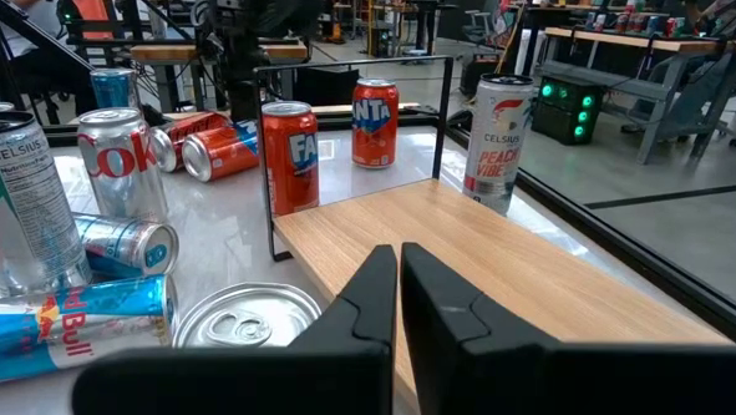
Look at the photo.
Question: Answer this for the image: pixel (257,242) closer to the camera than pixel (331,254)?
Answer: No

Question: From the camera's point of view, which is nearer: pixel (51,286) or pixel (549,222)?
Answer: Pixel (51,286)

Question: What depth does the camera see pixel (624,111) at? A rough figure will do.
Answer: 354 cm

Question: What distance is pixel (722,237) from the camera at? A rough figure will do.
Answer: 226 cm

Question: For this image, determine the depth of pixel (23,207). A rough figure will do.
Answer: 26 cm

Question: Please give distance of pixel (331,254) from pixel (624,111). A rough figure will do.
Answer: 400 cm

Question: Distance between pixel (51,286) and pixel (722,237) please
A rough figure will do.
Answer: 293 cm

Question: How far apart are pixel (23,207) and pixel (549,222) in real space, point to point? A rough figure will do.
Answer: 49 cm

